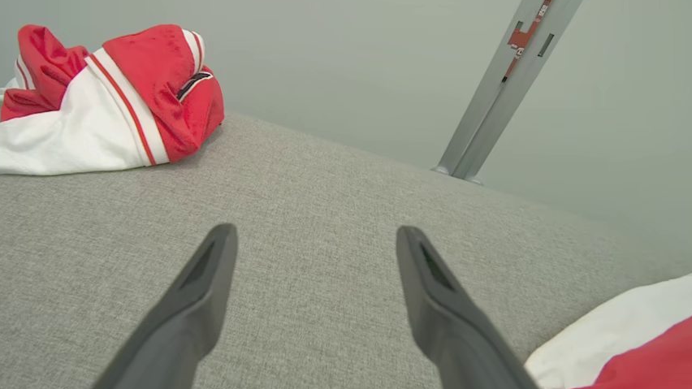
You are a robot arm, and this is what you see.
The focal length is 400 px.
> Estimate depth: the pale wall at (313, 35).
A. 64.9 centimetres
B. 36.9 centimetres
A
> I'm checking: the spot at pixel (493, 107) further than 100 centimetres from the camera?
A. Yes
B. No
B
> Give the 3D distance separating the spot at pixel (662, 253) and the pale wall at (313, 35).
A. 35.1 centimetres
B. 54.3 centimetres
B
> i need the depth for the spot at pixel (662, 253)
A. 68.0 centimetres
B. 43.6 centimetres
B
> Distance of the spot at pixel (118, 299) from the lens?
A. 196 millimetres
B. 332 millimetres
A
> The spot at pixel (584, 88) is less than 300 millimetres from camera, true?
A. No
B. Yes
A
